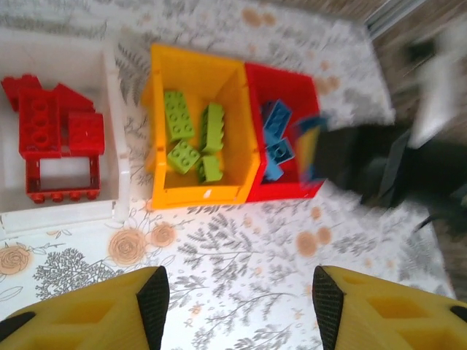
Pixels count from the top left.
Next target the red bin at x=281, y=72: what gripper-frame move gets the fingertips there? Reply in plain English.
The move is 0.060m to the right, 0.028m up and 0.349m forward.
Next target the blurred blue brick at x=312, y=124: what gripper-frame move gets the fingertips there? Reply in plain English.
The move is 0.061m to the right, 0.007m up and 0.162m forward.
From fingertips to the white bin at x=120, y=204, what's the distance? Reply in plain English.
0.226m.
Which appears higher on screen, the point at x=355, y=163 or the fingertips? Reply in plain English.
The point at x=355, y=163 is higher in the 2D image.
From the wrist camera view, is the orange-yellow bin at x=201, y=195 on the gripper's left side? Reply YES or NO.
YES.
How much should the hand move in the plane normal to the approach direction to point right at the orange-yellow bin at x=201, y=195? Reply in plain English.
The in-plane displacement from the gripper axis to the orange-yellow bin at x=201, y=195 amounts to 0.044m to the left and 0.097m down.
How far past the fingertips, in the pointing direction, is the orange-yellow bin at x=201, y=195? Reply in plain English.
That'd be 0.223m.
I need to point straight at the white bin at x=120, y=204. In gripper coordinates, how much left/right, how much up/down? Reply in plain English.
The sideways and vertical offset from the gripper's axis to the white bin at x=120, y=204 is 0.119m to the left and 0.080m down.
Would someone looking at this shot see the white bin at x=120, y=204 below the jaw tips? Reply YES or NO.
NO.
